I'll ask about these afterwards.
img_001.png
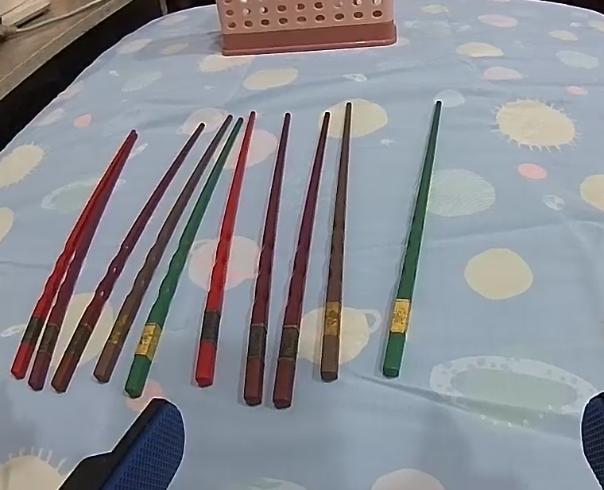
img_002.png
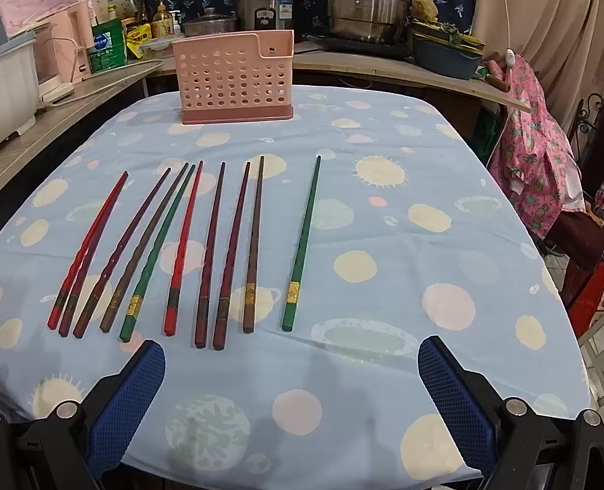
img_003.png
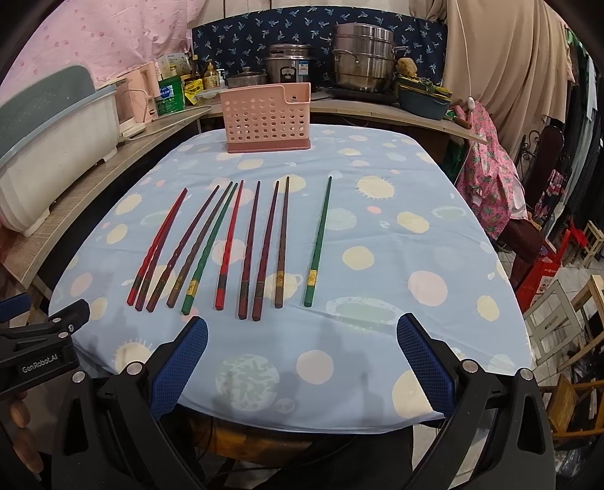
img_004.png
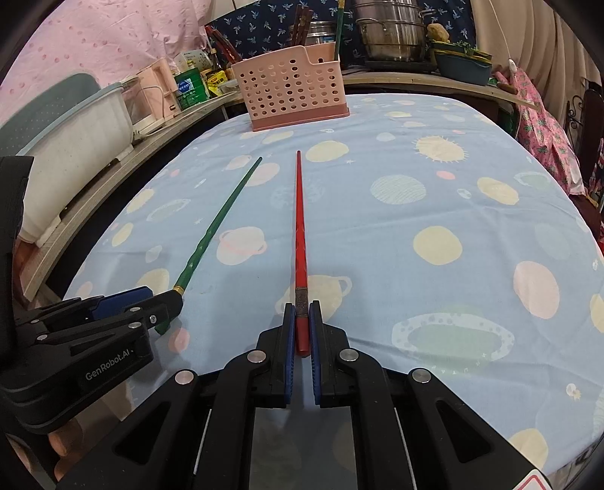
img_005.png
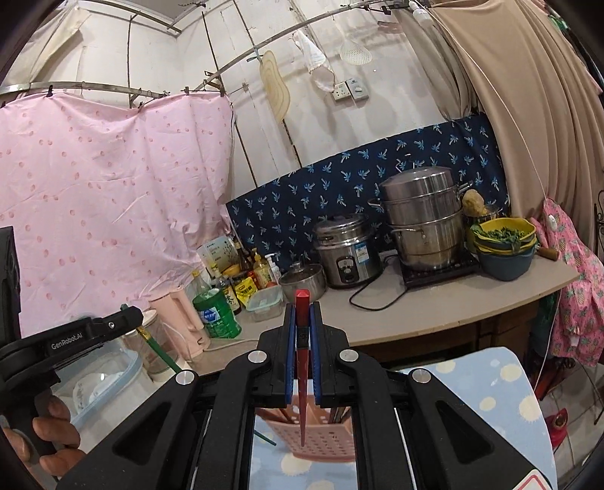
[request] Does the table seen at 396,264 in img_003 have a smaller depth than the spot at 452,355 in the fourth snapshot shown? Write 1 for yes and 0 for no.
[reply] 0
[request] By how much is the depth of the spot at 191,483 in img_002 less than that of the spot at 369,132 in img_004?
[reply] 13.9 centimetres
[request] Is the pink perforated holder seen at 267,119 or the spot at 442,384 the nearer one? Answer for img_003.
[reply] The spot at 442,384
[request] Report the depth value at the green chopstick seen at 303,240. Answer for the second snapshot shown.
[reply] Approximately 27.1 centimetres
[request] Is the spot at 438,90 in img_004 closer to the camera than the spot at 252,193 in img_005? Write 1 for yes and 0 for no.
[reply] 1
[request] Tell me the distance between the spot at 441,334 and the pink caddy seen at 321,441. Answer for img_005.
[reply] Approximately 51.9 centimetres
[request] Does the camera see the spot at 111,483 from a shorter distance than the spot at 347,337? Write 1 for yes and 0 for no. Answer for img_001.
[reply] 1
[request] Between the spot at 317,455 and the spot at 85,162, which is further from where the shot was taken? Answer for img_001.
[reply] The spot at 85,162
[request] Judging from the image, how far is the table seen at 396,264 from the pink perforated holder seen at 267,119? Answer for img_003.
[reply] Approximately 37.3 centimetres
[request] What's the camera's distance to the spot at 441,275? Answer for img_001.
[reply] Approximately 24.1 centimetres
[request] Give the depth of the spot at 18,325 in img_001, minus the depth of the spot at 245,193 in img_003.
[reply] -8.2 centimetres
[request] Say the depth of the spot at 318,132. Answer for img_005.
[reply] Approximately 108.3 centimetres
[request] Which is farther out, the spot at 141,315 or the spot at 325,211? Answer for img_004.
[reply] The spot at 325,211
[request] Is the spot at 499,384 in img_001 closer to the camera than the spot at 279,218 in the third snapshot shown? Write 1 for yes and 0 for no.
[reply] 1
